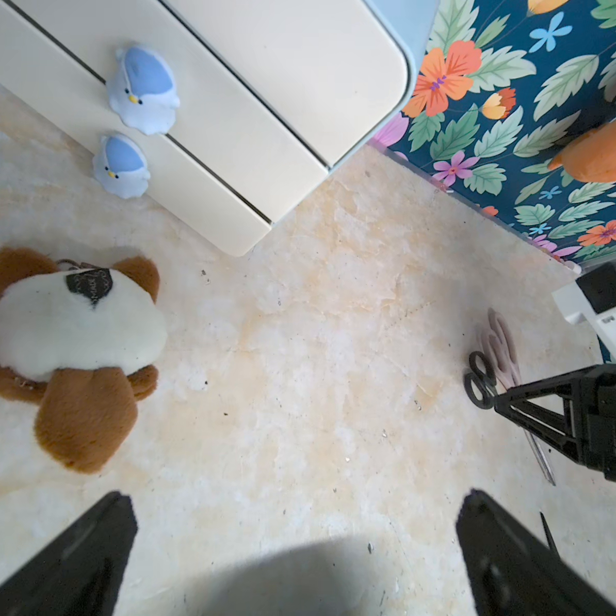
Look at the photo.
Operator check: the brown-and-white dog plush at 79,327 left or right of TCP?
Left
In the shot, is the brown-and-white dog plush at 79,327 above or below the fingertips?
Above
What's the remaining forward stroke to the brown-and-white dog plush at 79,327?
3.0 in
